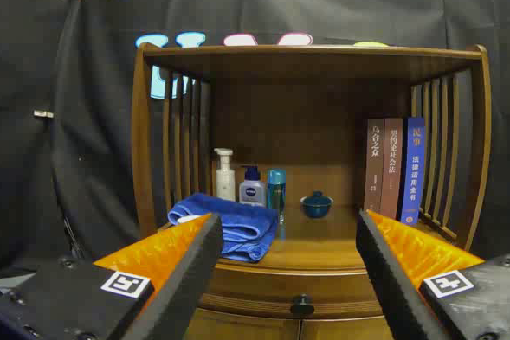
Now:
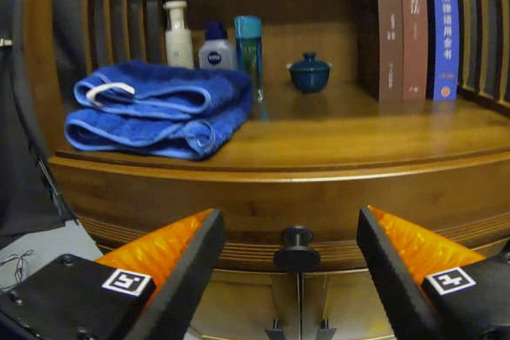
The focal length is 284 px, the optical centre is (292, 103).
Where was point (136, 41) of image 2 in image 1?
[193, 168]
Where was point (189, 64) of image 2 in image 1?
[232, 194]
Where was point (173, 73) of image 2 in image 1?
[228, 207]
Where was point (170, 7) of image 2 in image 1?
[221, 154]
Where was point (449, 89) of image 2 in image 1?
[412, 218]
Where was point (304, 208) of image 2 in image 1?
[311, 288]
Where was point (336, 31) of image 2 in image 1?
[339, 170]
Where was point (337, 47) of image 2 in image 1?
[339, 181]
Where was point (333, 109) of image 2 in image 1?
[331, 231]
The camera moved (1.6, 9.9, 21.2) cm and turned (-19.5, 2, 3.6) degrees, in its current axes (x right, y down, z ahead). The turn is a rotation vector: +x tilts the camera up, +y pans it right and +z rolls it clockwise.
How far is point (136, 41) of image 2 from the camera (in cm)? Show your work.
In image 1: (193, 168)
Lens distortion: too large to triangulate
Depth by eye ≈ 40.7 cm
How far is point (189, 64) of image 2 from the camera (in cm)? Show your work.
In image 1: (232, 194)
Lens distortion: too large to triangulate
Depth by eye ≈ 42.0 cm
